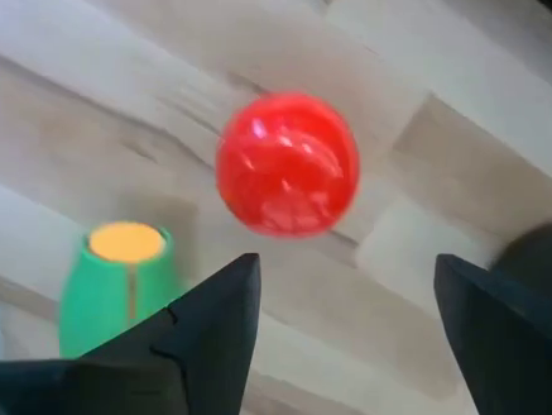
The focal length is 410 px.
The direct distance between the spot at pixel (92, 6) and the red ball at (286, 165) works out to 99mm.
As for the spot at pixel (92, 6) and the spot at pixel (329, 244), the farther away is the spot at pixel (329, 244).
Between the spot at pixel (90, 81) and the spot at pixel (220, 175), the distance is 68mm.
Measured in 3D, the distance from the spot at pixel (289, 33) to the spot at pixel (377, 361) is 167mm.
